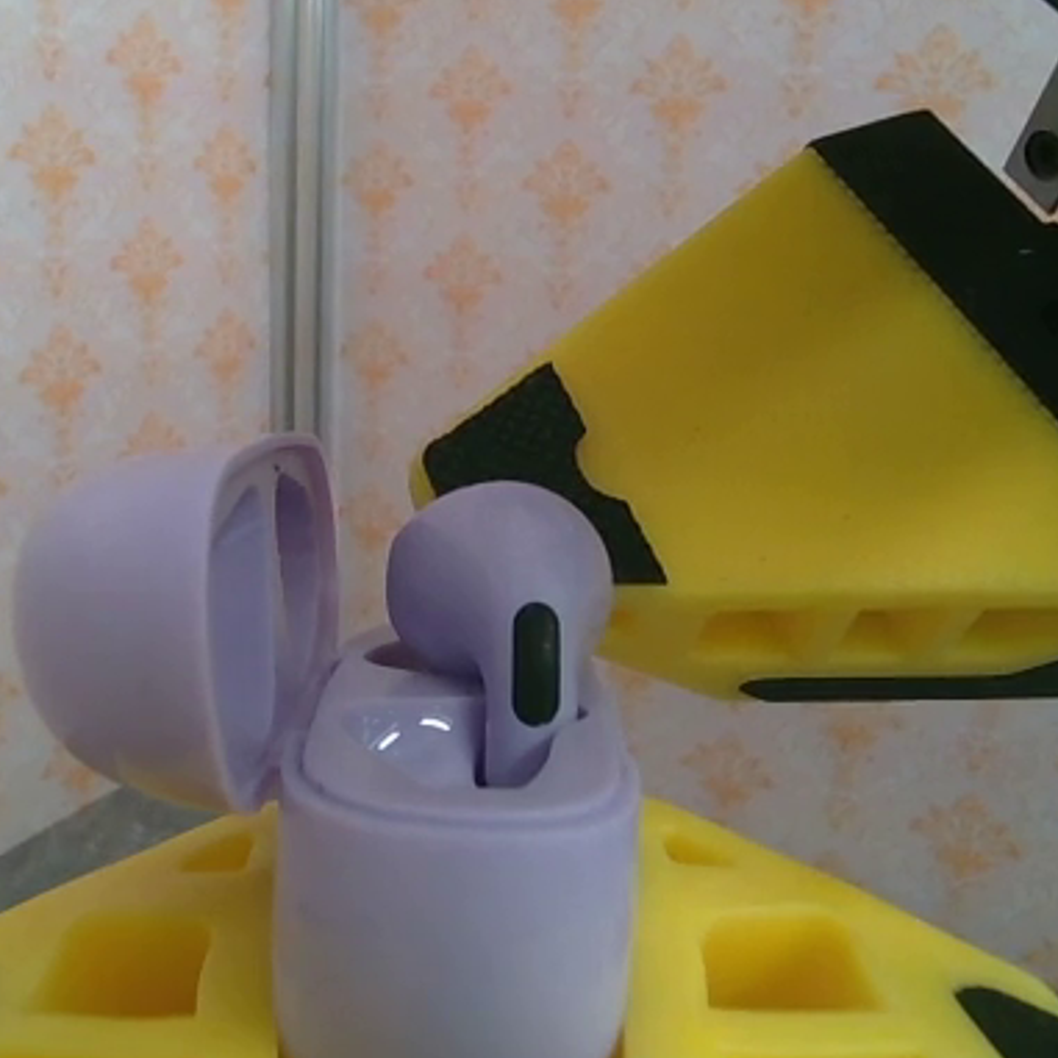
Operator: After a horizontal flip of the picture, which one should I tell a viewer is the leftmost, the lilac earbud near (495, 567) or the lid?
Robot: the lilac earbud
Operator: If the lid stays put and the lilac earbud near (495, 567) is nudged so they separate, which way is the lilac earbud near (495, 567) nudged, right or left, as the camera sees it?
Robot: right
